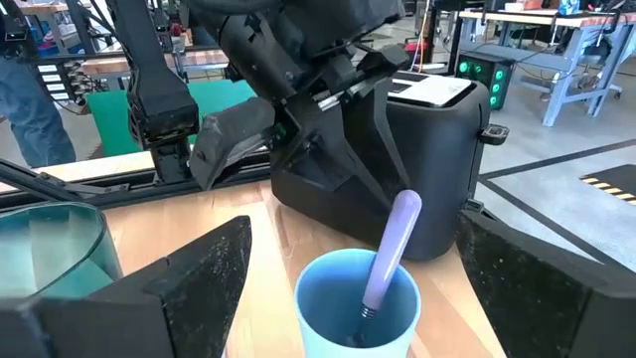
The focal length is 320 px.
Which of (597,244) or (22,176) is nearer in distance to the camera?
(22,176)

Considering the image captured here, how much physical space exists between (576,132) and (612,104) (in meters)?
1.00

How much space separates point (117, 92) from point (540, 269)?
1803mm

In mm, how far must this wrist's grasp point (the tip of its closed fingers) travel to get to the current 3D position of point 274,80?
126

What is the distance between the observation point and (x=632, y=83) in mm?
3705

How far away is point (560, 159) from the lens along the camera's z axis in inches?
88.90

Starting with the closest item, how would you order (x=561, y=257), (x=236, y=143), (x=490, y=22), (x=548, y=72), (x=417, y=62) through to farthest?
1. (x=561, y=257)
2. (x=236, y=143)
3. (x=548, y=72)
4. (x=490, y=22)
5. (x=417, y=62)

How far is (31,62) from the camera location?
1.53 m

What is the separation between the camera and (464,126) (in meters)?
0.28

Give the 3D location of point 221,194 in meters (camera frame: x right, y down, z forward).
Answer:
(-0.150, 0.026, 0.501)

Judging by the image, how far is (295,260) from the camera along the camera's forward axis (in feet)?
1.23

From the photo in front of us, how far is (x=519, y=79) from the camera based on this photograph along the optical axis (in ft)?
9.79

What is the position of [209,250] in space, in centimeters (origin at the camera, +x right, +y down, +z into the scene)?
(-2.6, 1.7, 7.7)

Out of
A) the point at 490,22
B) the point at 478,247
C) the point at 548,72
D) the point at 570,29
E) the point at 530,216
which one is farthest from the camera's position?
the point at 490,22

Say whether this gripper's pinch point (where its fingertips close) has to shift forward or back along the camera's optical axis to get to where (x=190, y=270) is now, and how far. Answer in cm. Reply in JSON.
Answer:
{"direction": "back", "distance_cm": 4.2}

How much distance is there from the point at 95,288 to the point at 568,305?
0.643ft

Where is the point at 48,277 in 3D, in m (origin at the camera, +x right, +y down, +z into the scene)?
(-0.175, 0.065, 0.207)

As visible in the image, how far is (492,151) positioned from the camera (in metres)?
2.38

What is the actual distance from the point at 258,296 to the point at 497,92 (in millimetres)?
3316

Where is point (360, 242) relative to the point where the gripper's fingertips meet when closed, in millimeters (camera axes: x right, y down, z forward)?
(42, 60, 285)

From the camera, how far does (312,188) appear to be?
395 millimetres

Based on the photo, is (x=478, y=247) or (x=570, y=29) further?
(x=570, y=29)

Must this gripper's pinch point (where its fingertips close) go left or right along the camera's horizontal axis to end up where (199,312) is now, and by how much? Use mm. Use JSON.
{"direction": "left", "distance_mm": 37}

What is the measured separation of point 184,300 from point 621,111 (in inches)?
162.15

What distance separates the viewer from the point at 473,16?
313.8cm

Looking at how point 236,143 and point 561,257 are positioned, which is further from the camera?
point 236,143

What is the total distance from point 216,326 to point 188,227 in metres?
0.39
